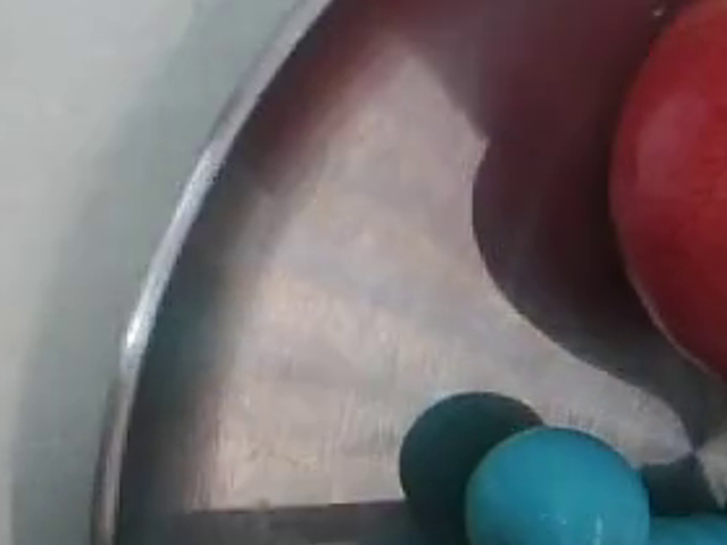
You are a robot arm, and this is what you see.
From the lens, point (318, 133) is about 8 in away.
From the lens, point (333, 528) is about 8 in away.
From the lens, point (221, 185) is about 7 in away.
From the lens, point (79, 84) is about 7 in away.
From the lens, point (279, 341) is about 8 in away.
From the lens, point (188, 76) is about 8 in away.
